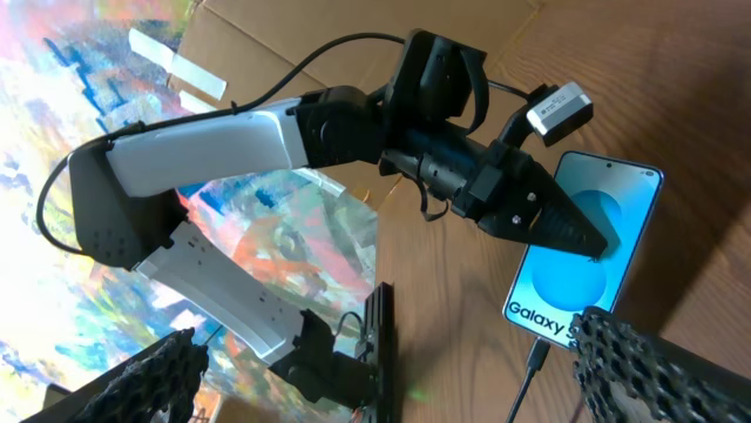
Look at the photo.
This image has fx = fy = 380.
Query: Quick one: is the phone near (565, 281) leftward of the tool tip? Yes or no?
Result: No
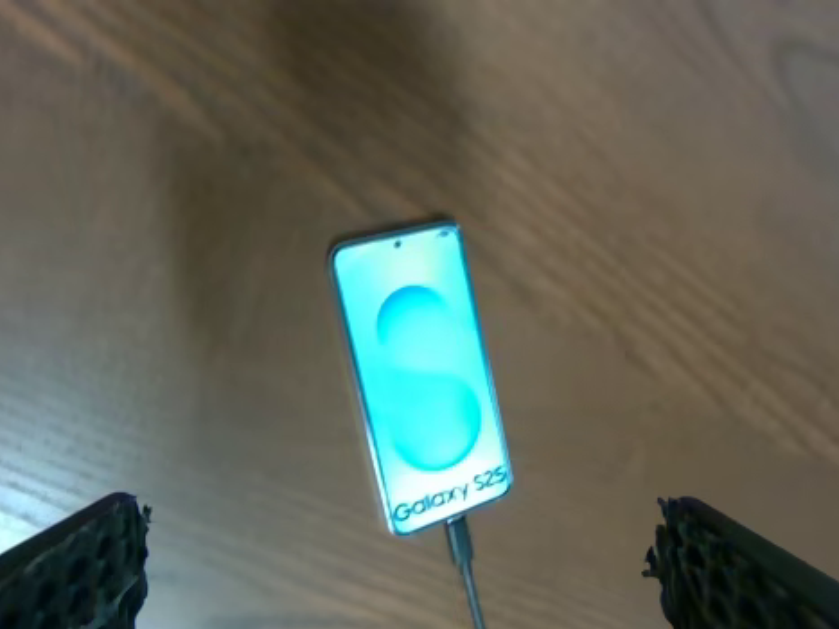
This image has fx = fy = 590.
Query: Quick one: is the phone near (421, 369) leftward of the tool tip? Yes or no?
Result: No
